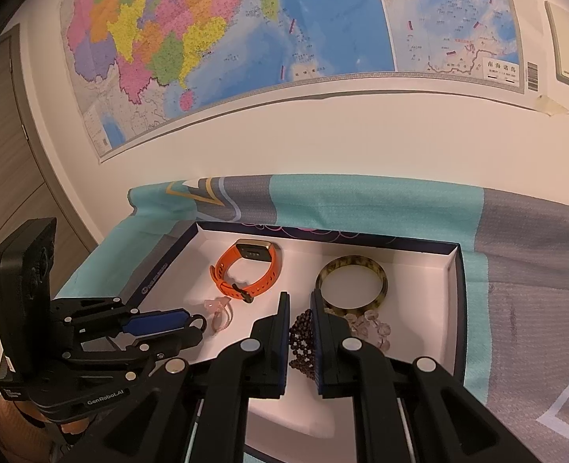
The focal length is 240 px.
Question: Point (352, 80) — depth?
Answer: Its depth is about 19.6 cm.

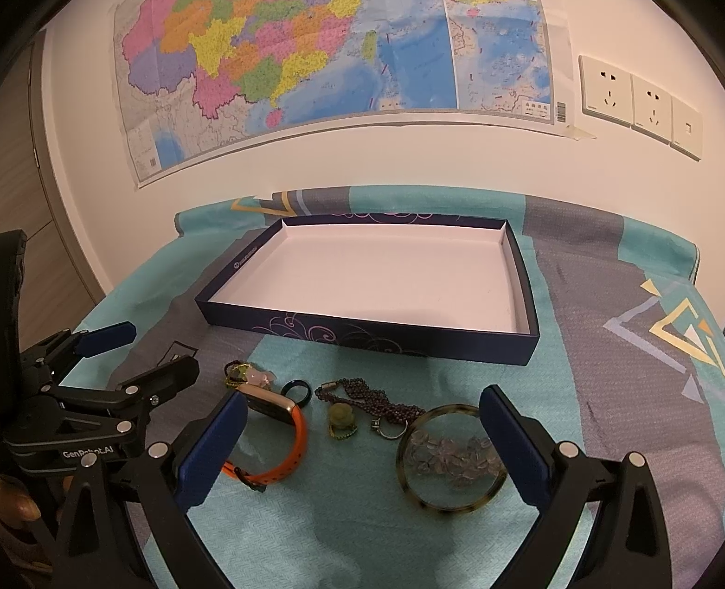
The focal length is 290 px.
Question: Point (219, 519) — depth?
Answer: Its depth is about 11.3 cm.

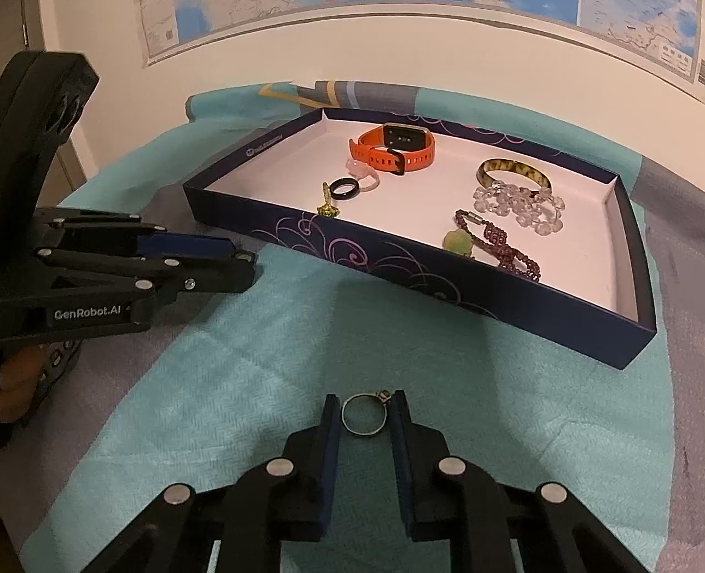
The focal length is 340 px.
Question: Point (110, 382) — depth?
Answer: Its depth is about 13.8 cm.

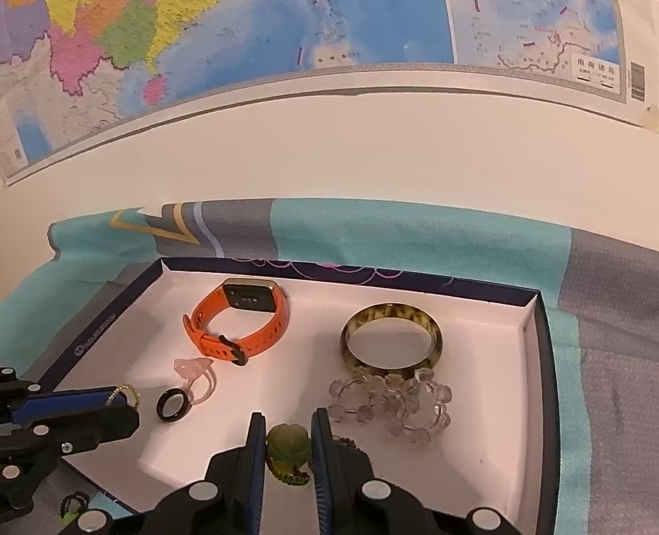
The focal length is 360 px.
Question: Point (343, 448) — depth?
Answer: Its depth is about 9.3 cm.

